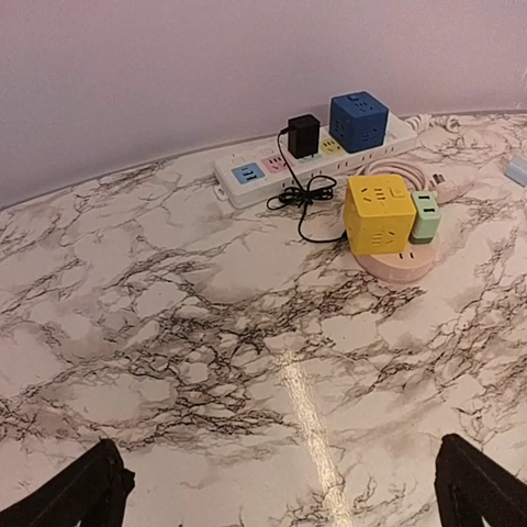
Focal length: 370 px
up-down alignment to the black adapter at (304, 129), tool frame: up by 6.5 cm
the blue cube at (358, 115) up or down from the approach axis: up
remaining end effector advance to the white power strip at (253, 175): 40.2 cm
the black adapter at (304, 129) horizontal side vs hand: right
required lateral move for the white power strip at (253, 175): left
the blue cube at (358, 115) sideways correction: right by 10.2 cm
